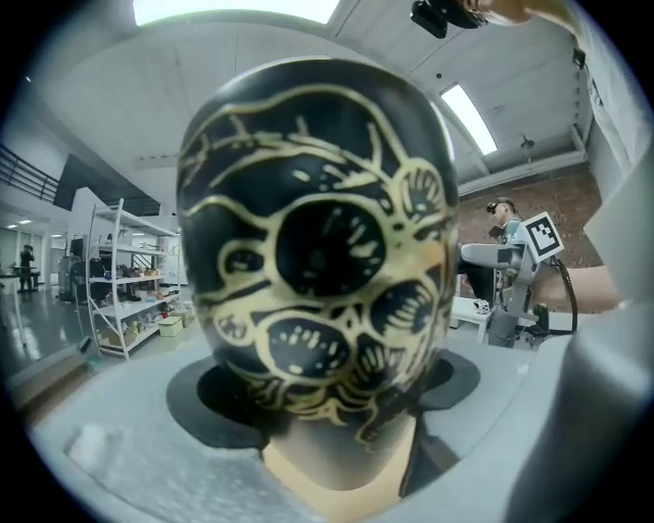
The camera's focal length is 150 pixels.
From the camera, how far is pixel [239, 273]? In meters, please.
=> 0.134 m from the camera.
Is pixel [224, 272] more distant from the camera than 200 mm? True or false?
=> false
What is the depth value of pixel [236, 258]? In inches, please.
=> 5.2 in or so.
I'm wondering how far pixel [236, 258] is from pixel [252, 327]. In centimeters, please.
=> ~7.0 cm
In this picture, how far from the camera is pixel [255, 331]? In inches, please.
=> It's about 5.5 in away.
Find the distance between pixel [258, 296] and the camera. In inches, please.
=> Roughly 5.4 in.
